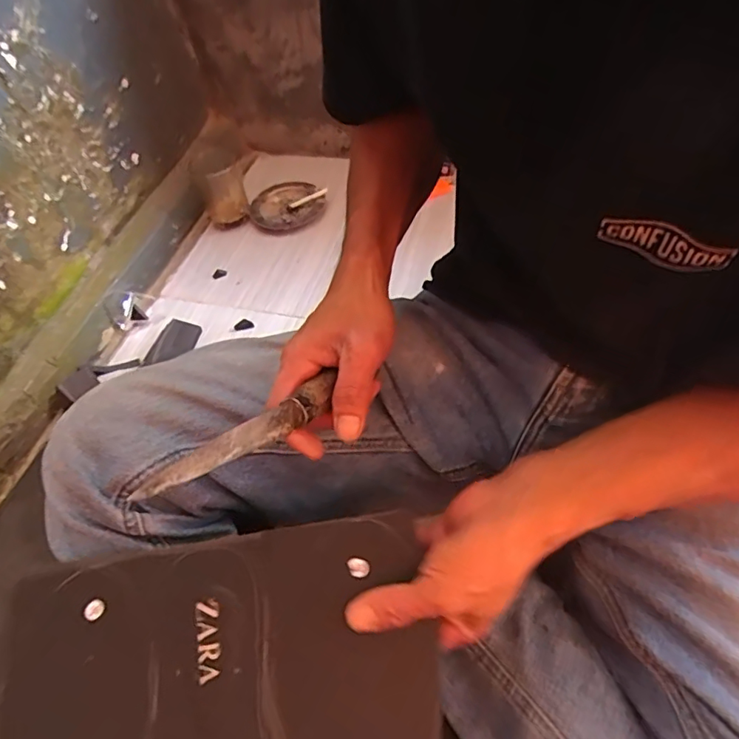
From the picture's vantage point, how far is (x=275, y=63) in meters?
0.793

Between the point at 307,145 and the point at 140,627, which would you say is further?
the point at 307,145

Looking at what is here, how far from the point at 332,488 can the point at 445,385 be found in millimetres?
120

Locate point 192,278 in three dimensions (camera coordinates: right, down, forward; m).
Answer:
(-0.254, -0.130, 0.741)

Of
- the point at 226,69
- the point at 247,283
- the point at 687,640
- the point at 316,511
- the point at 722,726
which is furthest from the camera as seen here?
the point at 226,69

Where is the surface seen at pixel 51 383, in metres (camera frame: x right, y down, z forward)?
(-0.369, 0.016, 0.599)

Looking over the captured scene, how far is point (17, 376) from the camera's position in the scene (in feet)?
1.943

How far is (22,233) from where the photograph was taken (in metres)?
0.592

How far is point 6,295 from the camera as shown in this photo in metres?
0.586

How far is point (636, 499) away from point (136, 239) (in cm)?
69.7

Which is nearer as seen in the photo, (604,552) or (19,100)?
(604,552)

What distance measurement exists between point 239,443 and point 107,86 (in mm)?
643

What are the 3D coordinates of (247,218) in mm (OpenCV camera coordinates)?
(-186, -231, 790)

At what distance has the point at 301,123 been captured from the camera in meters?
0.862

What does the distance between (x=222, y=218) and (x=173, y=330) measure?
23.4 cm

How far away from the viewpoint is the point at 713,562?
32.6cm

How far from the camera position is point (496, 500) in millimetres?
300

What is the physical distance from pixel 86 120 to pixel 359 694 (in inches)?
27.98

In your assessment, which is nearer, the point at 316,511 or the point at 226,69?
the point at 316,511

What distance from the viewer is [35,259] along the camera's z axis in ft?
2.010

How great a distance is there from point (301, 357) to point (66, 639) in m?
0.229

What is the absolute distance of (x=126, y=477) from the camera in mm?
339

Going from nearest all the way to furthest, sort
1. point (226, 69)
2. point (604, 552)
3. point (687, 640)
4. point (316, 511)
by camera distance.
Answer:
point (687, 640)
point (604, 552)
point (316, 511)
point (226, 69)
